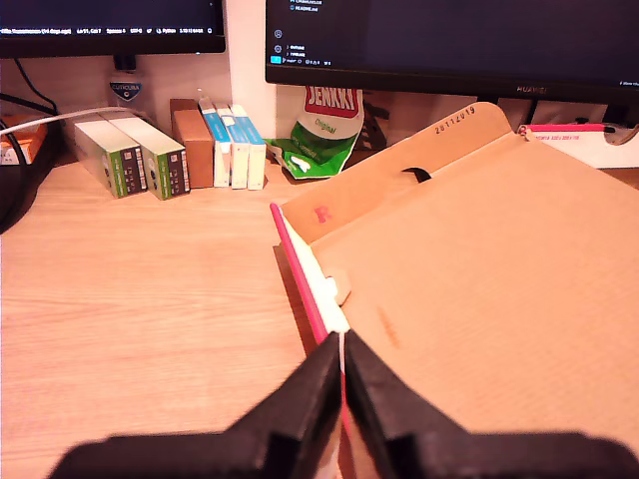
spatial distance the point at (191, 307) to the wooden worktop at (141, 289) (cm): 4.2
depth at the point at (392, 63) (cm): 46.3
front-most of the point at (148, 41), the wooden worktop at (141, 289): wooden worktop at (141, 289)
